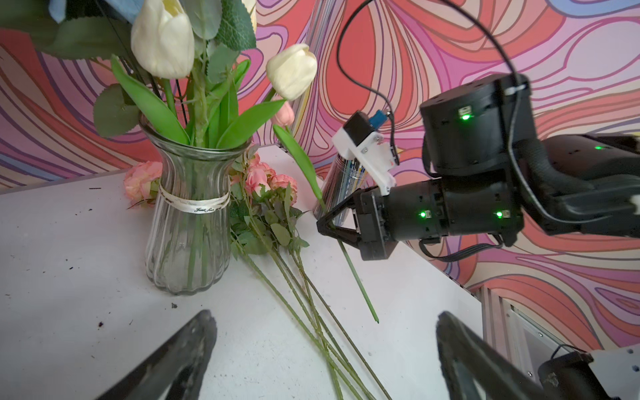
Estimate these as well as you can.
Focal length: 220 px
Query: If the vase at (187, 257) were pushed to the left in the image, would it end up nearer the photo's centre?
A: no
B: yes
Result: A
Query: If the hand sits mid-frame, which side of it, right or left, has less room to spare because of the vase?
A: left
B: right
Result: A
